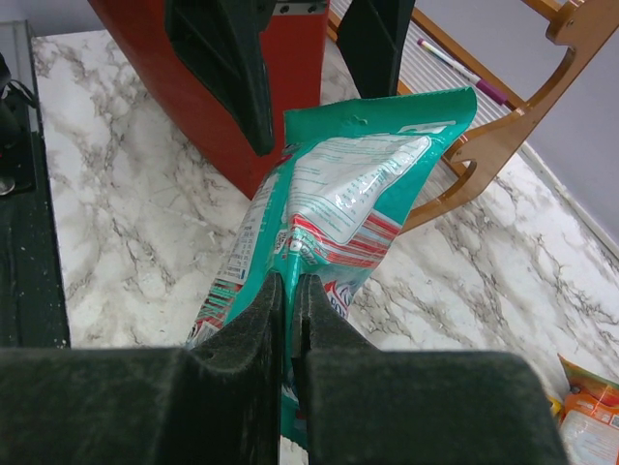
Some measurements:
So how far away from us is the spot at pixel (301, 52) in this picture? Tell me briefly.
About 38.4 cm from the camera.
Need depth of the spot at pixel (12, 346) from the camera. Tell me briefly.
That's 39.3 cm.
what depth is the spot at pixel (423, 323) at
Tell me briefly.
46.4 cm.
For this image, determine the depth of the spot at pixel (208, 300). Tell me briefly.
Around 19.9 cm.
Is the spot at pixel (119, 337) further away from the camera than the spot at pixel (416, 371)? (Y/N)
Y.
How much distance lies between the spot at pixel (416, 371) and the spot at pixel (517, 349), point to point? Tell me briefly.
roughly 50.9 cm
